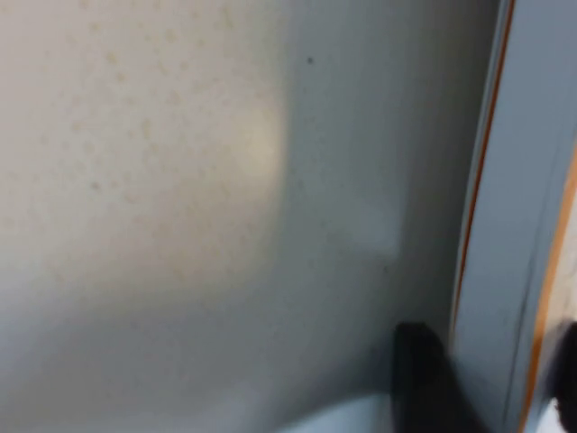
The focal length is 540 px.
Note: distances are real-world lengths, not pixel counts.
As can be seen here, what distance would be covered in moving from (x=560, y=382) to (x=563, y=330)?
0.013 meters

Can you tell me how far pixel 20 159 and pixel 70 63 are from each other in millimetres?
13

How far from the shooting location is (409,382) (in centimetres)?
8.6

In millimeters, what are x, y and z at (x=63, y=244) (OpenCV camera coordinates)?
(-29, 3, 72)

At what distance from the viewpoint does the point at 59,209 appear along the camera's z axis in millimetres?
70

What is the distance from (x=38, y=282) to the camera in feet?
0.233

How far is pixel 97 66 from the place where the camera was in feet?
0.224

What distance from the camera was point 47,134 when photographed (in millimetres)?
66

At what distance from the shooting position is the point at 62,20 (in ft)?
0.211

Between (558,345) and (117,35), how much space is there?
3.79 inches

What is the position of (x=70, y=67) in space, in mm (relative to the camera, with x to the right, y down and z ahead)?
(-26, -19, 66)

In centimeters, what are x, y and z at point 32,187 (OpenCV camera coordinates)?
(-3.1, -0.4, 6.7)

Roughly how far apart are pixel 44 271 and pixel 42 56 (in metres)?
0.027

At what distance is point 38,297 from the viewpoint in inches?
2.82

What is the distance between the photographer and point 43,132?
0.066m

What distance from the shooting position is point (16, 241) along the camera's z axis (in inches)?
2.67
